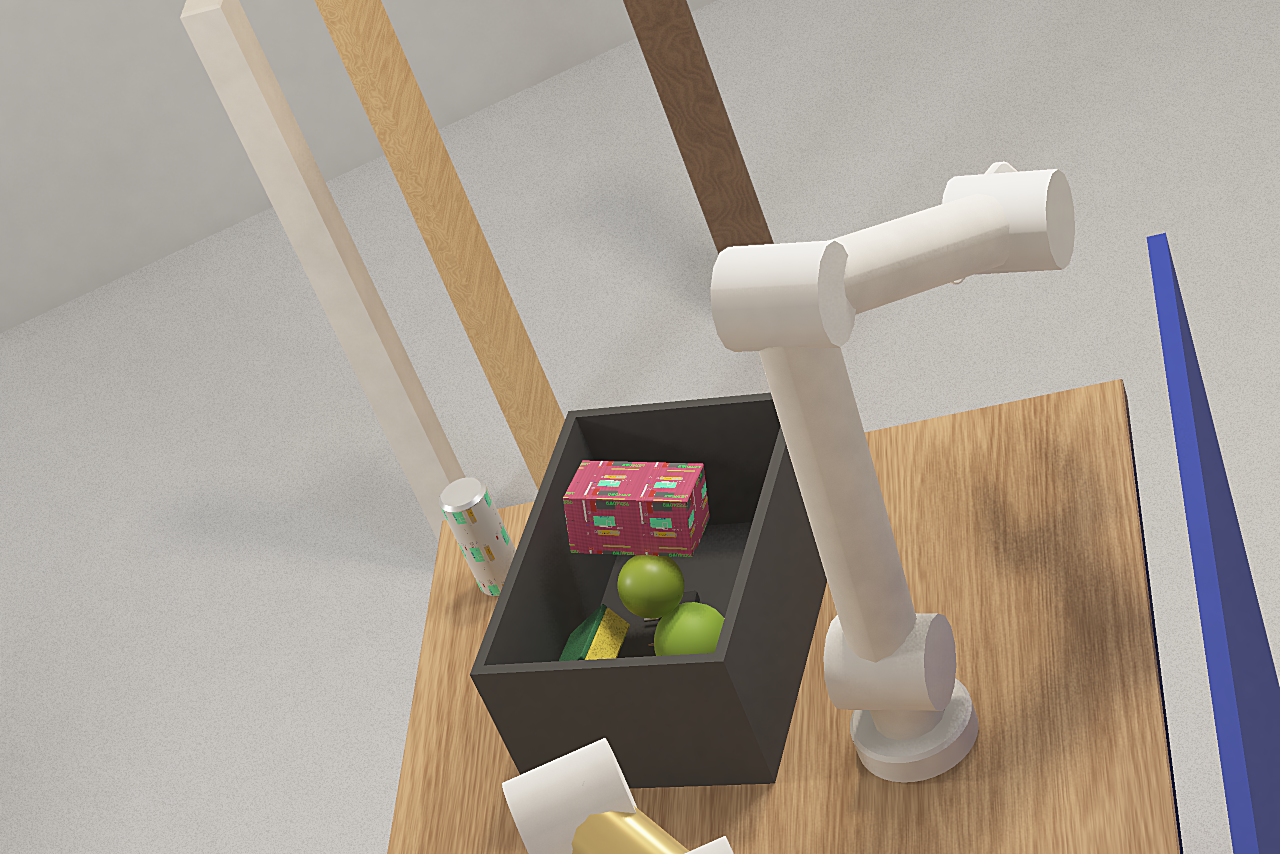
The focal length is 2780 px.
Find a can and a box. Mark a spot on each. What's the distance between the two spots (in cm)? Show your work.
Can: pixel (478, 532), depth ≈ 294.4 cm
Box: pixel (636, 508), depth ≈ 273.4 cm
Difference in the image plane ≈ 17.1 cm
Depth difference = 294.4 - 273.4 = 21.0 cm
Straight-line distance = √(difference in the image plane² + depth difference²) = √(17.1² + 21.0²) = 27.1 cm
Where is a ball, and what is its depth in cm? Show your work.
Pixel: (651, 585)
Edges: (618, 584), (683, 589)
Size in the image = √((683 - 618)² + (589 - 584)²) = 65 px
Actual size ≈ 6.4 cm
Distance = focal length × actual size / size in the image = 2780 × 6.4 / 65 = 273.7 cm
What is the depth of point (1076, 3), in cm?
516.6
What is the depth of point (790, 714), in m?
2.720
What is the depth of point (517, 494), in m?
4.579
